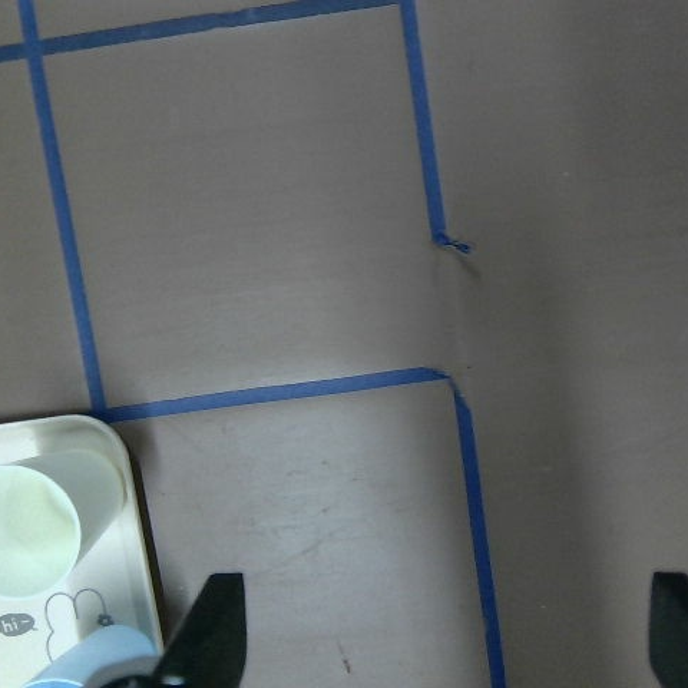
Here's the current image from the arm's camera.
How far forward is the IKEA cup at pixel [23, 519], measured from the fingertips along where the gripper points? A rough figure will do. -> 28 cm
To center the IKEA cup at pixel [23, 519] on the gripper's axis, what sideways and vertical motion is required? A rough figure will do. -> 27 cm left, then 9 cm down
